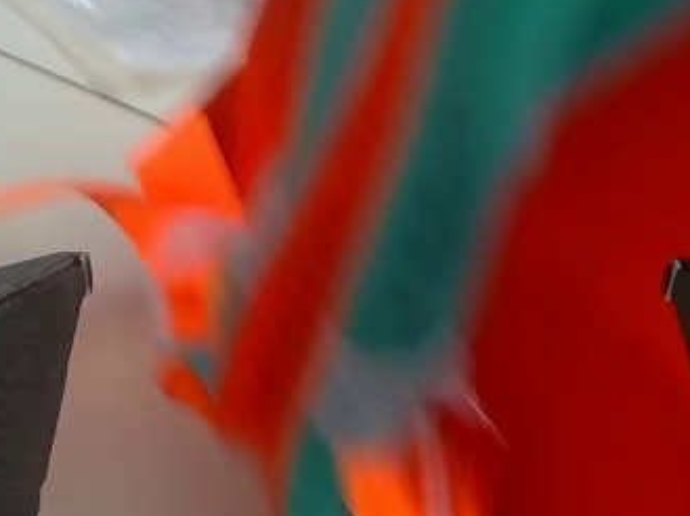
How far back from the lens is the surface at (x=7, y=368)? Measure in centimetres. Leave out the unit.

7.8

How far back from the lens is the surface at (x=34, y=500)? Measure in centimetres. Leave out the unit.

8.6

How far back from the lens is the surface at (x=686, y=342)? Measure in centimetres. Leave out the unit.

9.9

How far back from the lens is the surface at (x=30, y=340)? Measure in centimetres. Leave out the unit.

8.4

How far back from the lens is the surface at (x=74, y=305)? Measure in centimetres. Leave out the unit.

9.9

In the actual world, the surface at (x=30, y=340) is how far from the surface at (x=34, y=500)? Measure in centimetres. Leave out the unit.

1.7

